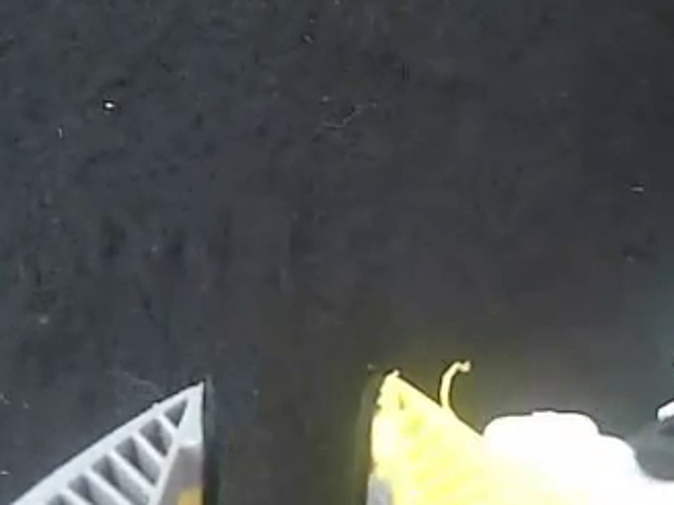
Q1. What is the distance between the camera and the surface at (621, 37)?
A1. 0.192 meters

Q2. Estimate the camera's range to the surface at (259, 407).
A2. 0.166 meters

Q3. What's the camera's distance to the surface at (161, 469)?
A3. 0.107 meters

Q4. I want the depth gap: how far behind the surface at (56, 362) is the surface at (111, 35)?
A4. 0.028 meters

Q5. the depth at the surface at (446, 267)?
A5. 0.175 meters

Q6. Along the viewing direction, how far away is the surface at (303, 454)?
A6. 0.163 meters

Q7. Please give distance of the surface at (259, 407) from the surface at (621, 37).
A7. 0.103 meters

